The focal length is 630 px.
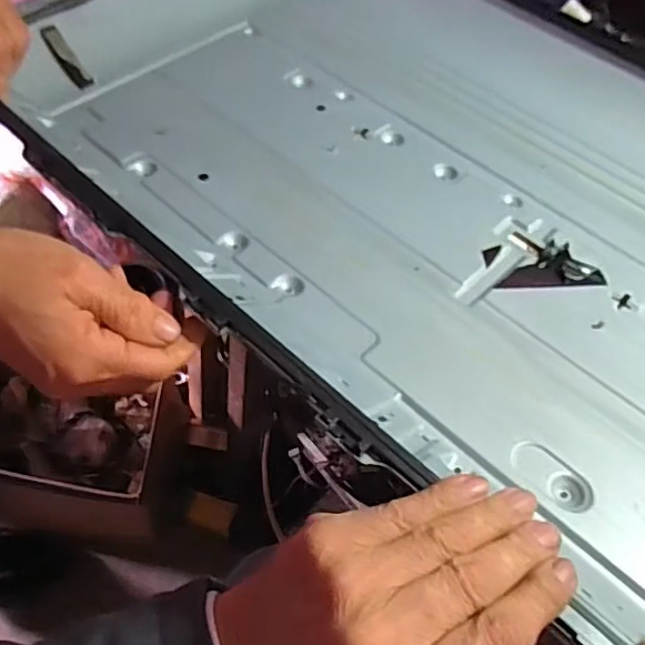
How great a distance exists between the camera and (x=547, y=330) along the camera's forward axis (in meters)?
0.391

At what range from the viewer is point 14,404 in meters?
1.031

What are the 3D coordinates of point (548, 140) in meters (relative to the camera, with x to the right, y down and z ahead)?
(0.168, -0.136, 0.498)

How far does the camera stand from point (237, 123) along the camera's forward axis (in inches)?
19.01

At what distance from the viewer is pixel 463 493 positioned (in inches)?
10.85

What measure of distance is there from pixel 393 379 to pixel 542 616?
0.487ft

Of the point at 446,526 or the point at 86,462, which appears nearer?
the point at 446,526

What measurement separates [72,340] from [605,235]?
0.350 meters

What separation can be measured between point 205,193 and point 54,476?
2.455ft

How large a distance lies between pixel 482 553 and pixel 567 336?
0.591ft

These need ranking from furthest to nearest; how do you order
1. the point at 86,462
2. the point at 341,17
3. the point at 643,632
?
the point at 86,462
the point at 341,17
the point at 643,632

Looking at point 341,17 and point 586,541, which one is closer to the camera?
point 586,541

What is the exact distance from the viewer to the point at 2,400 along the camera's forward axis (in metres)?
1.030

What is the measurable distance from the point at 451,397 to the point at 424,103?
267mm

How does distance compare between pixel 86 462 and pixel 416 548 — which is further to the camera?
pixel 86 462

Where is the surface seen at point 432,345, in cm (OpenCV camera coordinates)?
(6.3, 1.4, 37.7)

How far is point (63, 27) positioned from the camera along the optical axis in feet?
1.608

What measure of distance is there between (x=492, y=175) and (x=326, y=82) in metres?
0.158

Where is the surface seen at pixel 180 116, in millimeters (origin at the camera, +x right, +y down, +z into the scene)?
(-109, -157, 483)

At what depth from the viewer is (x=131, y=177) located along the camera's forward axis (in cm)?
43.2

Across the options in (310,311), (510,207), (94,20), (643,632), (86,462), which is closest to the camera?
(643,632)

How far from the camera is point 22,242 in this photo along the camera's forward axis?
0.283 meters

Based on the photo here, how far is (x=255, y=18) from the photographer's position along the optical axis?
0.570 m
